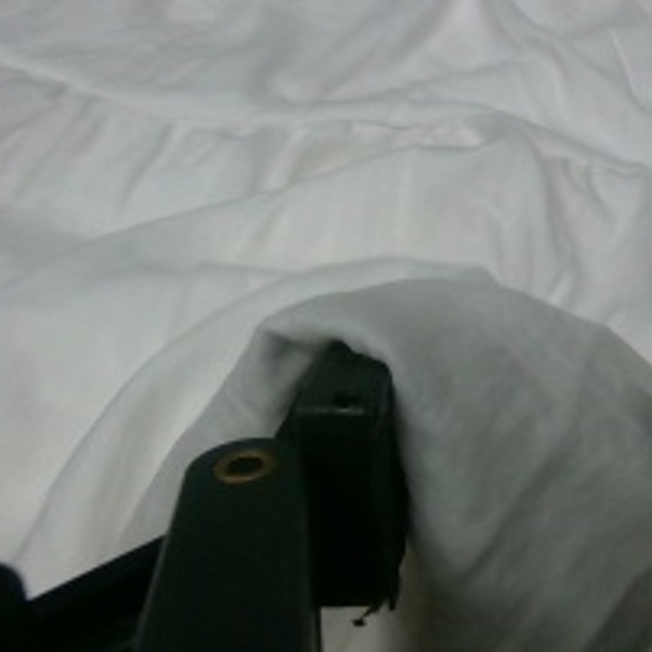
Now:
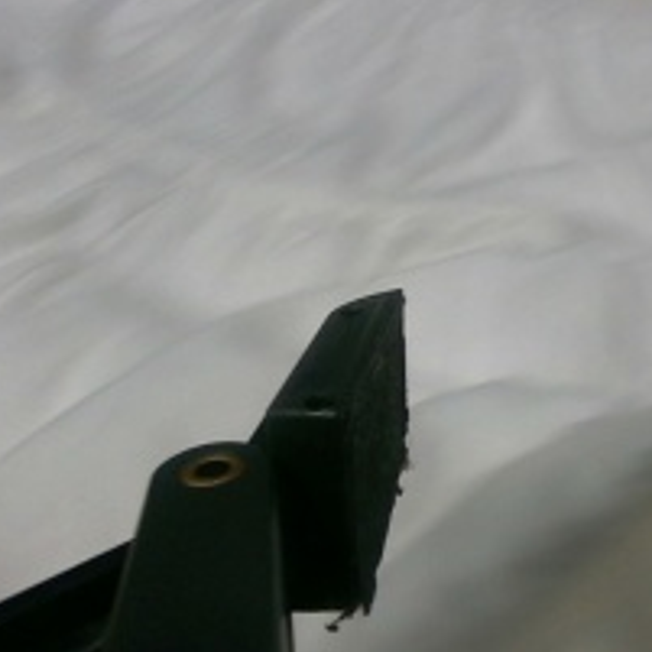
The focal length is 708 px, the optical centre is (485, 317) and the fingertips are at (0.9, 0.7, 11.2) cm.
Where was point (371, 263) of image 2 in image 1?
[285, 175]
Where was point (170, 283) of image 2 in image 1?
[55, 201]
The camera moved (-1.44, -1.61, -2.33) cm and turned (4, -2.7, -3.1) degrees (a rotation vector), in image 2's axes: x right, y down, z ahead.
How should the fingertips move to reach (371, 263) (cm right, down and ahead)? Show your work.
Same point in image 1: (285, 175)
Lens distortion: small
Without the rotation = (285, 175) rotated by (-4, 2.7, 3.1) degrees = (329, 218)
Shift in y = 218 - 263 = -45 px
Pixels from centre = 218 - 317 = -99 px
Depth = (focal length * move down - pixels from centre * move ahead) / shift = (708 * (-1.61) - (-99) * (-2.33)) / (-45) = (-1139.88 - 230.67) / (-45) = -1370.55 / (-45) = 30.5 cm
Right of the camera = (x - centre x) * depth / focal length = (371 - 485) * 30.5 / 708 = -4.9 cm
Down from the camera = (y - centre y) * depth / focal length = (263 - 317) * 30.5 / 708 = -2.3 cm
From the fingertips = (right, down, depth) - fingertips = (-4.9, -2.3, 30.5) - (0.9, 0.7, 11.2) = (-5.8, -3.0, 19.3) cm
Would the fingertips close on that exact spot? no
